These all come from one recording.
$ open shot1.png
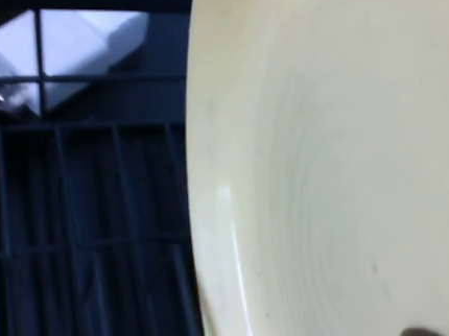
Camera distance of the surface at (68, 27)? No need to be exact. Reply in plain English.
365 millimeters.

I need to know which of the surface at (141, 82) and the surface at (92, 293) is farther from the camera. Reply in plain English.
The surface at (141, 82).

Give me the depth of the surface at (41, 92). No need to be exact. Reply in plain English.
Around 352 millimeters.

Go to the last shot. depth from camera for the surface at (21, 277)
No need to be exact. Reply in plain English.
It's roughly 309 millimeters from the lens.

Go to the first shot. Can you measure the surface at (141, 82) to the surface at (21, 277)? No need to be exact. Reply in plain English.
It comes to 141 millimeters.

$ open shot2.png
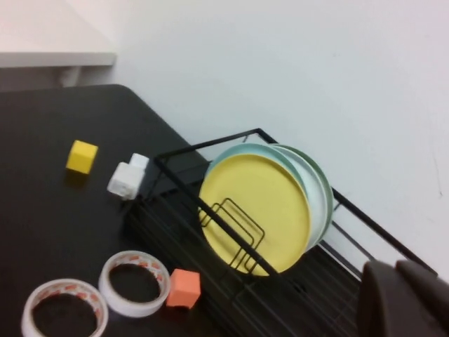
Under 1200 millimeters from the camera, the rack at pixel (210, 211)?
Yes.

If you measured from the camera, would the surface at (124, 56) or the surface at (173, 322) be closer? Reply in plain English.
The surface at (173, 322), it seems.

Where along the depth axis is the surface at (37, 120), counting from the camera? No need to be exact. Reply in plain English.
I'd estimate 741 millimeters.

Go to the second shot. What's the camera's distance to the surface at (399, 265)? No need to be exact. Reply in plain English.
111 millimeters from the camera.

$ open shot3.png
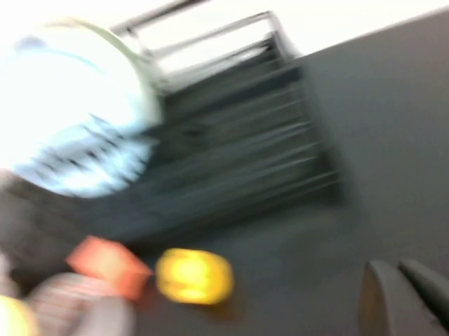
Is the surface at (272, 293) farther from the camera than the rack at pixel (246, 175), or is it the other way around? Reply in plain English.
The rack at pixel (246, 175) is farther.

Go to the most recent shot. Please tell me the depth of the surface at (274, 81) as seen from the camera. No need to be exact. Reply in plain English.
It's roughly 357 millimeters from the lens.

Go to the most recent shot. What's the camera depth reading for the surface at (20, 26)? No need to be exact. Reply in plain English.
Somewhere near 619 millimeters.

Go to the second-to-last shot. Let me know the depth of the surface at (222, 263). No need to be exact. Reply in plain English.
About 662 millimeters from the camera.

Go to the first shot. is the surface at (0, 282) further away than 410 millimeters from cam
No.

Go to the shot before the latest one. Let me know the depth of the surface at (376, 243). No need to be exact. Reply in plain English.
The surface at (376, 243) sits about 761 millimeters away.

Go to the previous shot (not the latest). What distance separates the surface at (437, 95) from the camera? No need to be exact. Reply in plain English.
Estimated at 663 millimeters.

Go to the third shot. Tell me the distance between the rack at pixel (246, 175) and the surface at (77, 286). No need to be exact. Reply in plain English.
Roughly 220 millimeters in a straight line.

